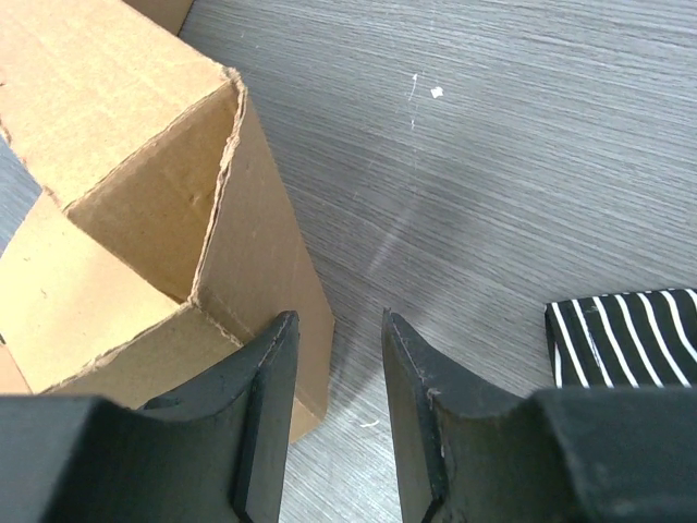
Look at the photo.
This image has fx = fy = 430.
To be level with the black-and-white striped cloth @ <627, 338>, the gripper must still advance 20 mm.
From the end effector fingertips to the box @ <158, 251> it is 62 mm.
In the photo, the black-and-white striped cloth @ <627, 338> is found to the right of the gripper.
